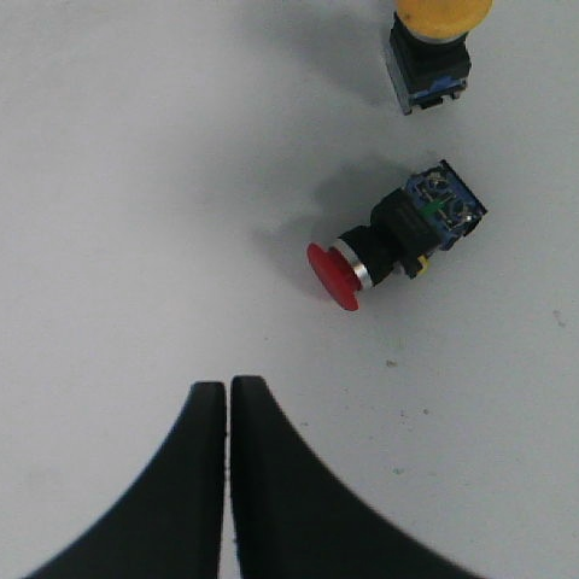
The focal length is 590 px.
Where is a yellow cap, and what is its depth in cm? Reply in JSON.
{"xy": [434, 18], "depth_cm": 24.8}
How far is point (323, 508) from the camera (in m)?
0.071
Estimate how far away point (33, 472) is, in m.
0.322
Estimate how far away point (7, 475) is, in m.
0.325
